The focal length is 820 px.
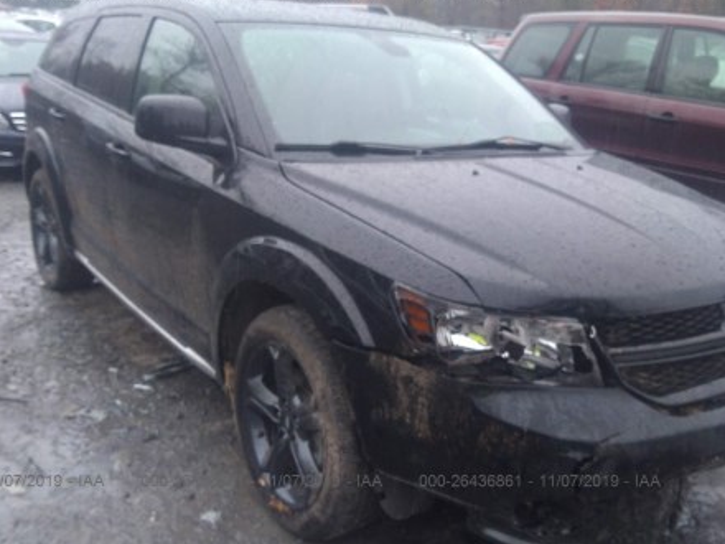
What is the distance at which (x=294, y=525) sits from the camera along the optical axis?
2.92 meters

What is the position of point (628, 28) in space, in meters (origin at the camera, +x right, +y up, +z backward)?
(2.21, 2.02, -6.72)

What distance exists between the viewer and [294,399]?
294 centimetres

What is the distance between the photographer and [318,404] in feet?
8.84

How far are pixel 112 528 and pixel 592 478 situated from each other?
1824 mm

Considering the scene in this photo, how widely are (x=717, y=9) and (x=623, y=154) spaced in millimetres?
18928

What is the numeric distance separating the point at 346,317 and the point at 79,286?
3434mm

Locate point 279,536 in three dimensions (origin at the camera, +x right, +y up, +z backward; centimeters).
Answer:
(-30, -97, -302)

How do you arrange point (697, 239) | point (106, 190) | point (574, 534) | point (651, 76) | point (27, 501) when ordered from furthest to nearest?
1. point (651, 76)
2. point (106, 190)
3. point (27, 501)
4. point (697, 239)
5. point (574, 534)

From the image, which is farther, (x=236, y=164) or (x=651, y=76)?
(x=651, y=76)

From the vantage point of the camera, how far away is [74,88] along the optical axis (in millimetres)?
4799

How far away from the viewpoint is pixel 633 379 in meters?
2.32

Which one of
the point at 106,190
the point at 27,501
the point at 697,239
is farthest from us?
the point at 106,190

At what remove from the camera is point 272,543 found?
2.98 meters

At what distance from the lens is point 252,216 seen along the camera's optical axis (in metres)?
2.98

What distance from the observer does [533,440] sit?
2153 mm

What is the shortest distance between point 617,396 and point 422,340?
563mm

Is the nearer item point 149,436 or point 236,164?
point 236,164

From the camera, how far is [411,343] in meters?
2.35

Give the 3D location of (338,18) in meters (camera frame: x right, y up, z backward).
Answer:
(-0.11, 1.21, -3.94)

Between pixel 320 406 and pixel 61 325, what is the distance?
2.85m

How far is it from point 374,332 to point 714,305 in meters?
1.04

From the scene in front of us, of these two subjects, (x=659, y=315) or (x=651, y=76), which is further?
(x=651, y=76)
